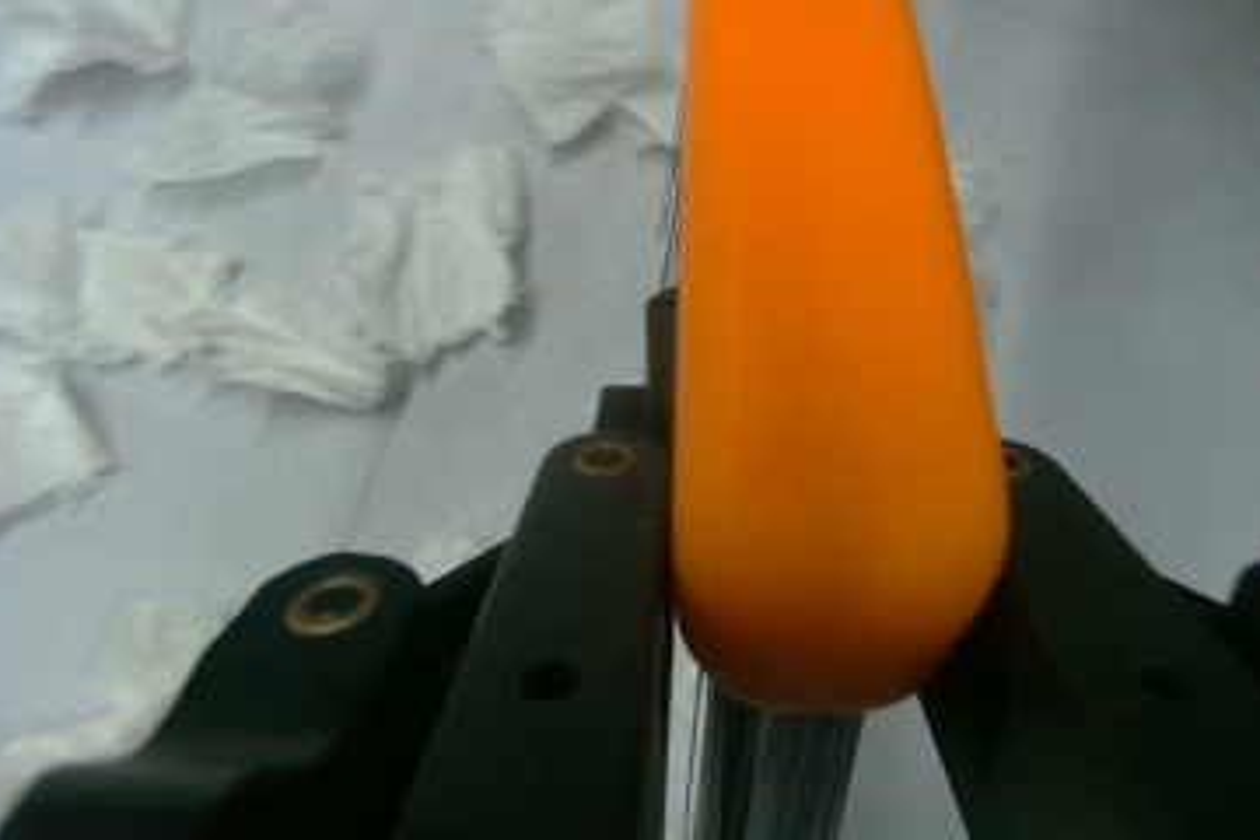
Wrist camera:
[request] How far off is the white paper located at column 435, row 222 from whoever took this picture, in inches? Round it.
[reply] about 7in
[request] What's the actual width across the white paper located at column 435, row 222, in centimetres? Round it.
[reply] about 4cm
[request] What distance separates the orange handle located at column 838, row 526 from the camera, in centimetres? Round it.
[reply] about 6cm
